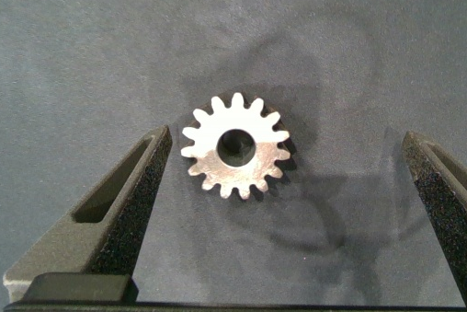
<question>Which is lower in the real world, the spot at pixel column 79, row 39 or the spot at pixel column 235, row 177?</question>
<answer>spot at pixel column 79, row 39</answer>
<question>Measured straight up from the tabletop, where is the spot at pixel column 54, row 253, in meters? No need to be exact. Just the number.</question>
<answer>0.08</answer>
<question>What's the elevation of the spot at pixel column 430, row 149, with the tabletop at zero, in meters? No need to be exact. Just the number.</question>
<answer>0.04</answer>
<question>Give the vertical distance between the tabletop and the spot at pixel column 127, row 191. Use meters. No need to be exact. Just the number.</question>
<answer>0.06</answer>
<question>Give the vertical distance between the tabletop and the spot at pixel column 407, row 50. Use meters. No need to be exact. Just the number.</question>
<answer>0.00</answer>
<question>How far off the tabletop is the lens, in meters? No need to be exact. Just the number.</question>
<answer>0.14</answer>
